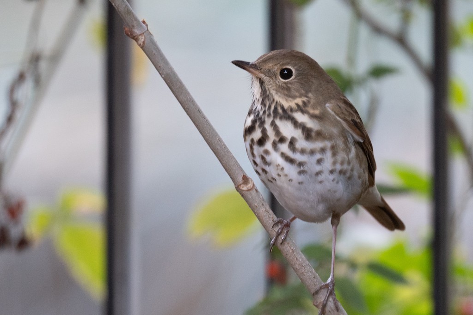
**Question:** depth from camera for the bird at 309,147
[cm]
**Answer:** 42.5

